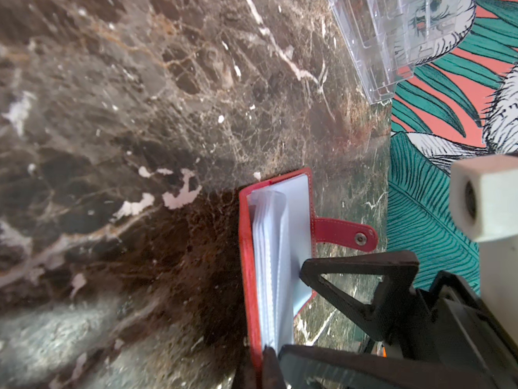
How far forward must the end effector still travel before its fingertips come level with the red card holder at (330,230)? 120 mm forward.
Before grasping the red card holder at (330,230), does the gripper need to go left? Nope
